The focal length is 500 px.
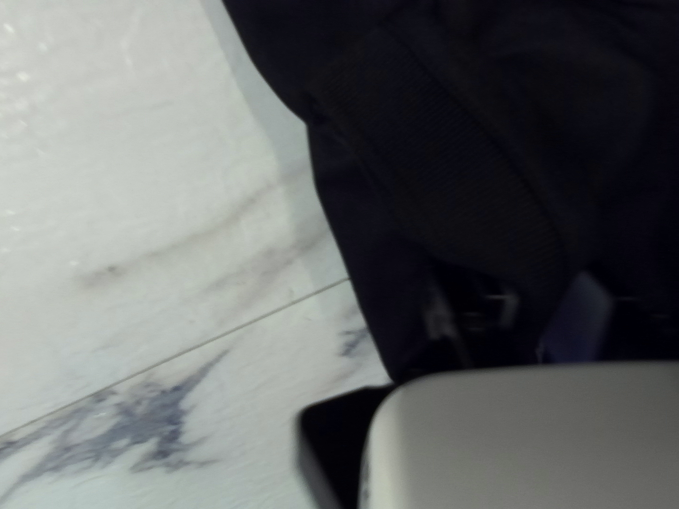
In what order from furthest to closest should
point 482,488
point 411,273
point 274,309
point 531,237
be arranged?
point 274,309 → point 411,273 → point 531,237 → point 482,488

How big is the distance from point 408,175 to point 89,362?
12.6 cm

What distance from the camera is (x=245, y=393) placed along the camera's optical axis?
0.637ft

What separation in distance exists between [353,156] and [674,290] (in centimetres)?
15.5

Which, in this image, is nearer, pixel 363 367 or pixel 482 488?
pixel 482 488

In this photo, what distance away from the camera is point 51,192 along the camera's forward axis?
14.5 centimetres

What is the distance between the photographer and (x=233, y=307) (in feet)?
0.586

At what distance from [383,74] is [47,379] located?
5.90 inches

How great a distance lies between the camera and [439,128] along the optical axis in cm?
13.5

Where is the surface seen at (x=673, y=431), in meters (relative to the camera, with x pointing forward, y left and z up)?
(0.072, -0.046, -0.025)

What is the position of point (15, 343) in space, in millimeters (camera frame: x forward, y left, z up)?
(158, 108, -30)

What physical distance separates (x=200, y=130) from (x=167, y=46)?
0.025 m

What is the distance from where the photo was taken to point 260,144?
0.160 m

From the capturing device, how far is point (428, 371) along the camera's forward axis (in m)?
0.108

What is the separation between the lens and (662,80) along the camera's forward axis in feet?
0.610

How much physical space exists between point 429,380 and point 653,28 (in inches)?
6.64

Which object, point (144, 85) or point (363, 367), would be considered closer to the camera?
point (144, 85)

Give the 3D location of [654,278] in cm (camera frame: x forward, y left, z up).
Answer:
(20.8, -12.5, -1.0)

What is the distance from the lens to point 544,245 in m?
0.126

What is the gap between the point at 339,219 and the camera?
0.160 metres

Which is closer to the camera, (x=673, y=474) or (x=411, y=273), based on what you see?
(x=673, y=474)

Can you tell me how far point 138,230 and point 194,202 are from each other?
0.066 ft

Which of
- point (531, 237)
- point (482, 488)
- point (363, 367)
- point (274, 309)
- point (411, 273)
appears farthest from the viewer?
point (363, 367)
